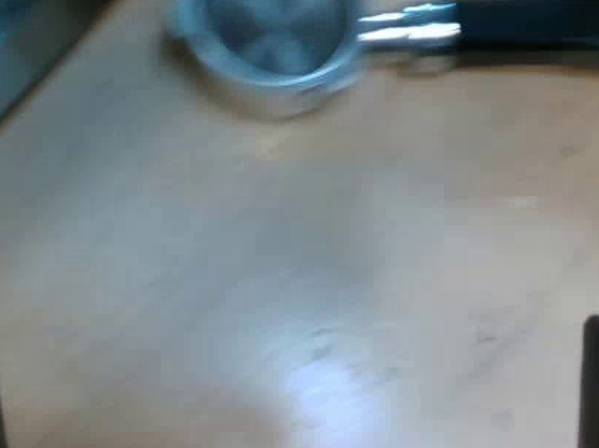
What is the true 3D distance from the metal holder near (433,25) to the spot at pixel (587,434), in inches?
8.3 inches.

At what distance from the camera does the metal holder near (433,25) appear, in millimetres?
311 millimetres.

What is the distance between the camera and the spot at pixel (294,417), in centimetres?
29.5 centimetres.

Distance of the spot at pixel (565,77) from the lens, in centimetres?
33.9 centimetres.

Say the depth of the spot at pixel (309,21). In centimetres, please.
30.8 centimetres.

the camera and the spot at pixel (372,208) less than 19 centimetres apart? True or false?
False.

